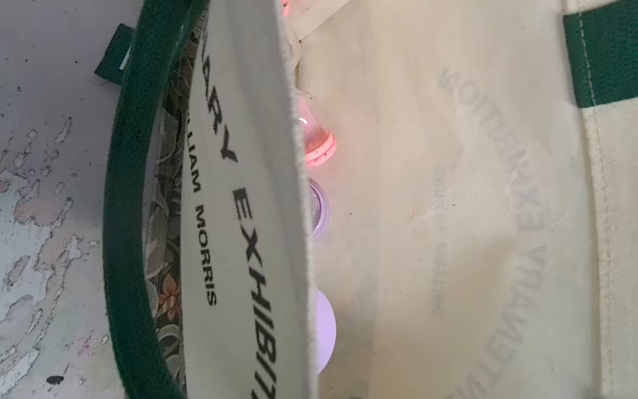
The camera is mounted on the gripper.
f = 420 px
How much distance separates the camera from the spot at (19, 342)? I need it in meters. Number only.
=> 0.225
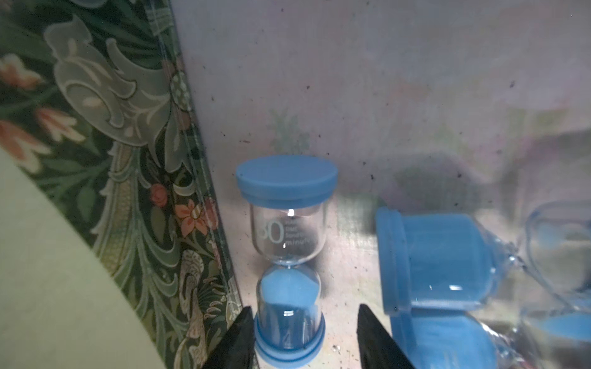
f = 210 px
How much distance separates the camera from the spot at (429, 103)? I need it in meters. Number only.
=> 0.089
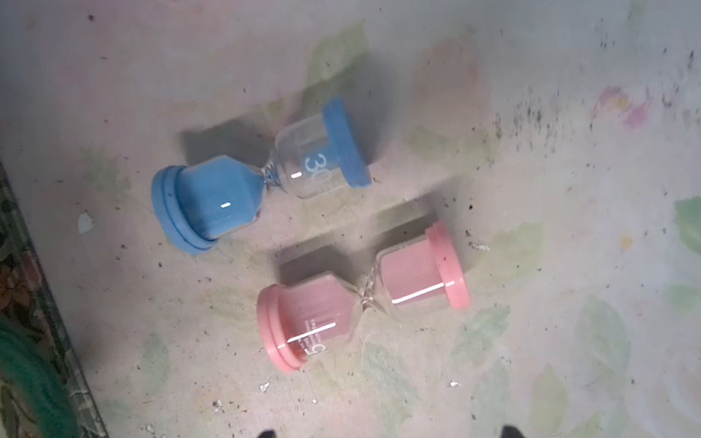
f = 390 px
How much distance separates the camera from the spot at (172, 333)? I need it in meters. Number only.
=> 0.245
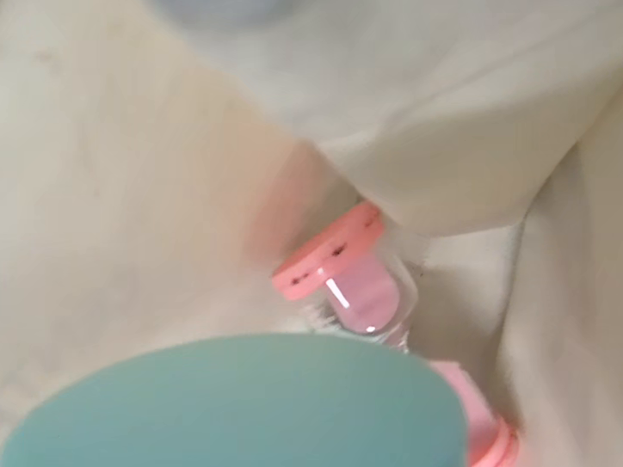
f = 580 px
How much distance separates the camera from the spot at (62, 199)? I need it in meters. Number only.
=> 0.107
